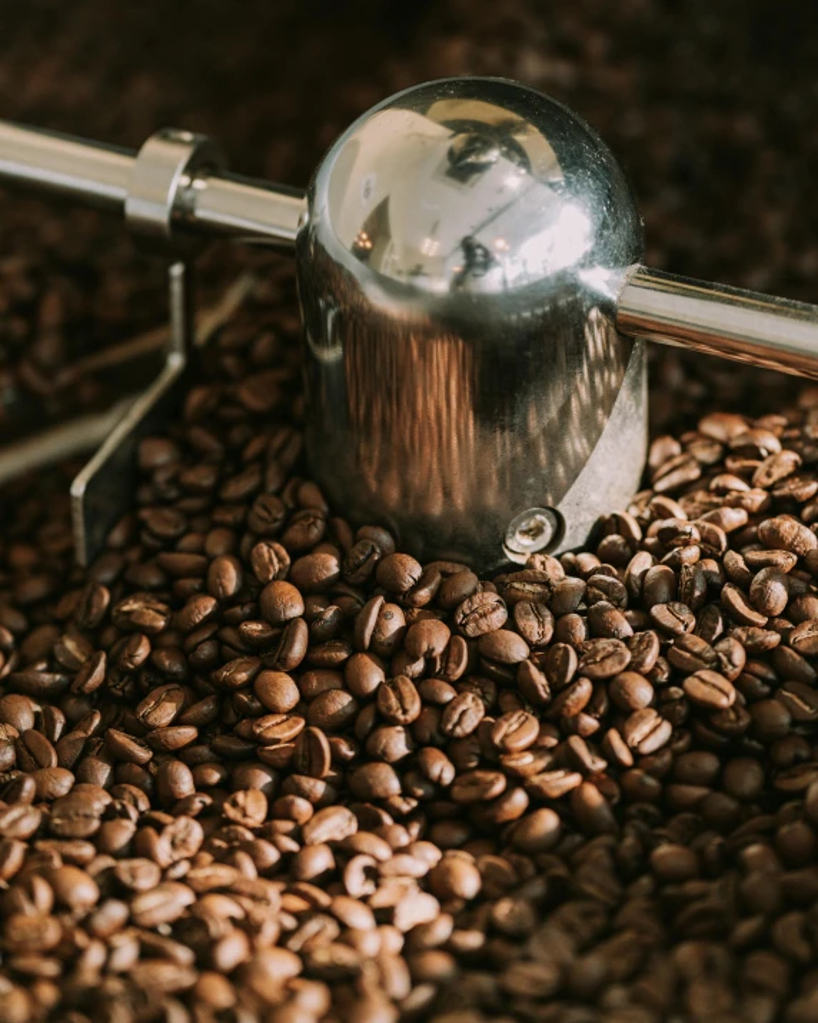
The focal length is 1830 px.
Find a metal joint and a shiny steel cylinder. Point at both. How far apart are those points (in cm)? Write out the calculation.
Metal joint: at (169, 186), depth ≈ 44.5 cm
Shiny steel cylinder: at (472, 324), depth ≈ 38.9 cm
Gap in the image plane ≈ 8.2 cm
Depth gap = 44.5 − 38.9 = 5.6 cm
Straight-line distance = √(gap in the image plane² + depth gap²) = √(8.2² + 5.6²) = 9.9 cm
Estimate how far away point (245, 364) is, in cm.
47.2
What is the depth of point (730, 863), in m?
0.371
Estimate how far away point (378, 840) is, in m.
0.377
